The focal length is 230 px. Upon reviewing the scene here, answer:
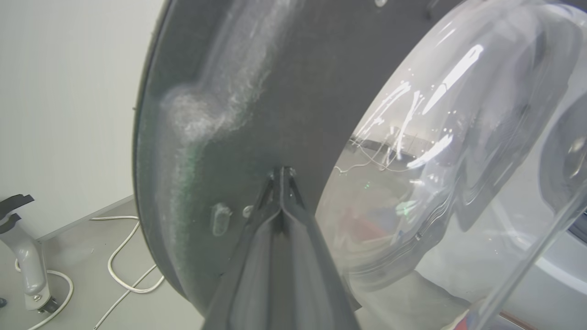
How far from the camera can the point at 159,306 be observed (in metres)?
0.552

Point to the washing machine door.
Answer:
(257, 91)

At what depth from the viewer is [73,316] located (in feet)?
1.687

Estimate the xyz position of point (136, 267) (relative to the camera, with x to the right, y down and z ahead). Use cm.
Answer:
(-44.3, 31.2, 63.3)

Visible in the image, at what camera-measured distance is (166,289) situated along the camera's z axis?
59.2 cm

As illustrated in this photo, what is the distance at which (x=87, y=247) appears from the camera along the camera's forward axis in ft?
2.253

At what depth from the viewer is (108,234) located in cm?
73.1

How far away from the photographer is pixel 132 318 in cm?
52.6

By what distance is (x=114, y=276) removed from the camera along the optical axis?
60.4 cm

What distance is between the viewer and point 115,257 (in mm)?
657

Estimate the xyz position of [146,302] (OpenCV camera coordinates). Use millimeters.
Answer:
(-367, 365, 559)
